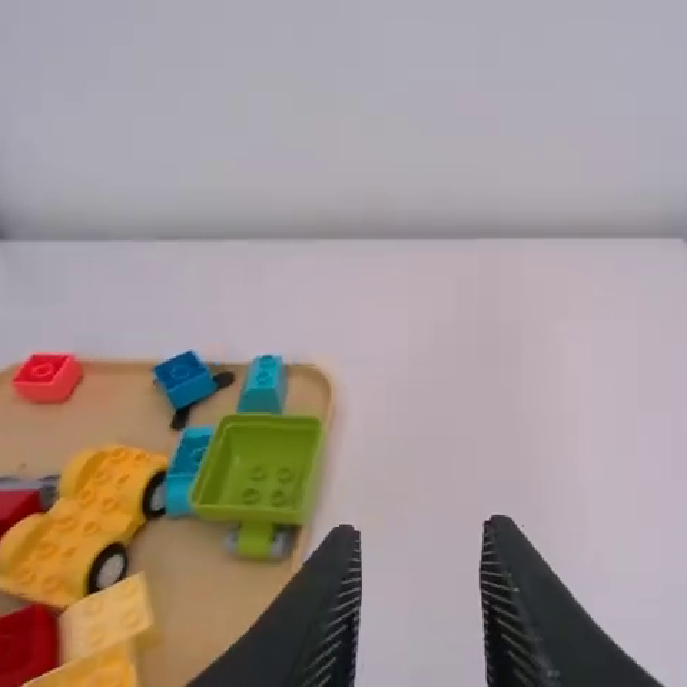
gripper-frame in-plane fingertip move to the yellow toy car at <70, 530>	19 cm to the left, 15 cm down
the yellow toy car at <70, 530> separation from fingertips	29 cm
